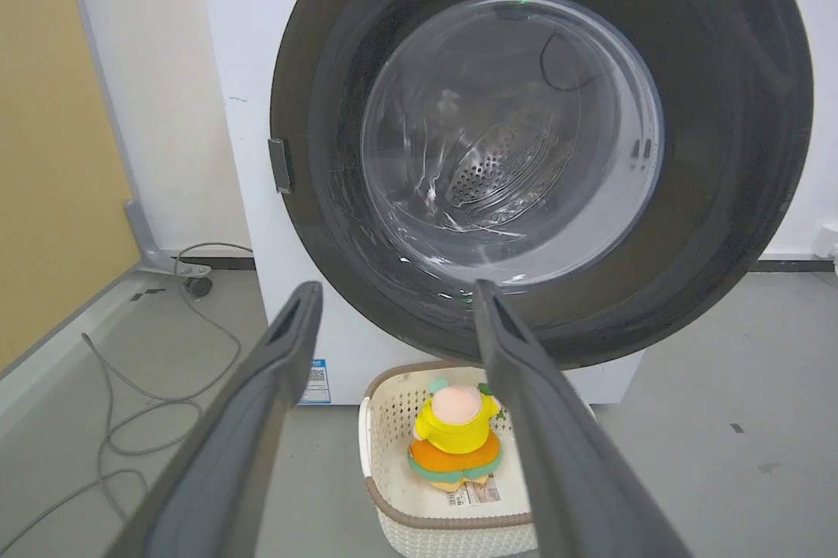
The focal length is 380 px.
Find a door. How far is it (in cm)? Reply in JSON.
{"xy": [726, 233], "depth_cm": 34.1}
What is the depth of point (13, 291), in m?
0.717
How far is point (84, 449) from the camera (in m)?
0.651
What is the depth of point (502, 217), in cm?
54.3
